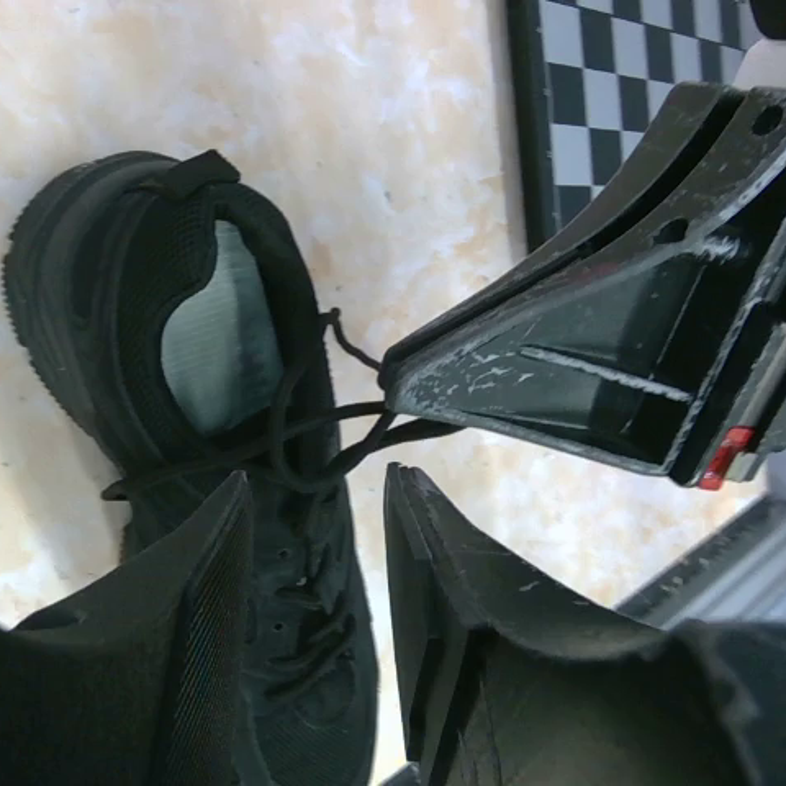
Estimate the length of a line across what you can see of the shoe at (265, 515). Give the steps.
Actual span ≈ 24.6 cm
Edges: (96, 163), (374, 740)
Span in pixels = √((374 − 96)² + (740 − 163)²) = 640 px
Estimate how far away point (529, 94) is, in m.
0.414
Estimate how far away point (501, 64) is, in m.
0.421
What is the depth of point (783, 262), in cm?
17.4
